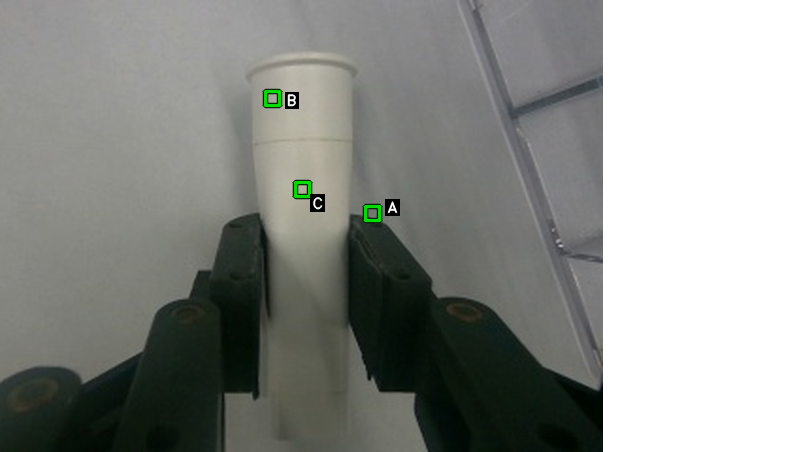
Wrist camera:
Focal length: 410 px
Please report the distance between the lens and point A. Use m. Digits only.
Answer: 0.115
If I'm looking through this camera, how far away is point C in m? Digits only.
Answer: 0.078
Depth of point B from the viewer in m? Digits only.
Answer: 0.076
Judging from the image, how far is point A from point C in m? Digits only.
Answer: 0.043
